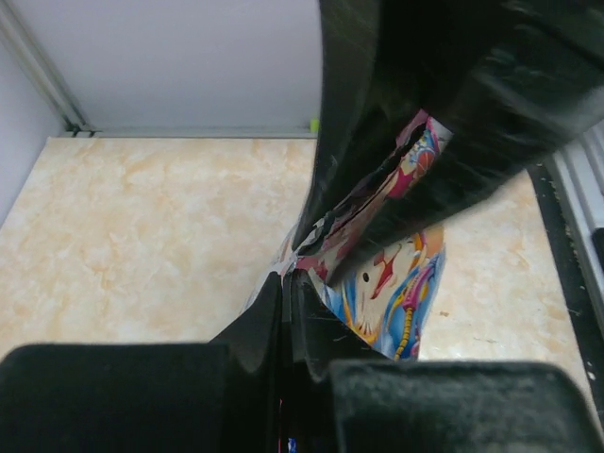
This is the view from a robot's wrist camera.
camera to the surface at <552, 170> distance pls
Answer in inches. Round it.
Maybe 22 in.
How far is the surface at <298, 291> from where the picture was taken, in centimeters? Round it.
Somewhere near 12 cm.
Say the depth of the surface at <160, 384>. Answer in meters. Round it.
About 0.03 m from the camera.
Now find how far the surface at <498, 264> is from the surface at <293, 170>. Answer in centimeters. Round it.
Just about 28 cm.
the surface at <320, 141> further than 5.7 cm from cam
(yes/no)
Yes.
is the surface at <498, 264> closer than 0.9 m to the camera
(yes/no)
Yes.
